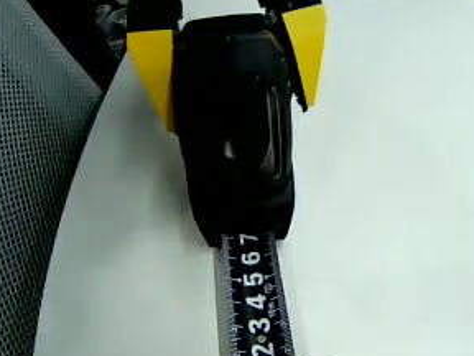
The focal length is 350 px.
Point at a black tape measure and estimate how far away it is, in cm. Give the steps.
Position in the image: (262, 335)
Edge pixels: (229, 324), (286, 319)
Size in the image = sqrt((286 - 229)^2 + (324 - 319)^2) = 57 px
True size: about 2.2 cm
Distance = focal length * true size / size in the image = 350 * 2.2 / 57 = 13.5 cm
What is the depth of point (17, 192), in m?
0.17
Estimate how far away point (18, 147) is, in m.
0.18
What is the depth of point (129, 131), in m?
0.22
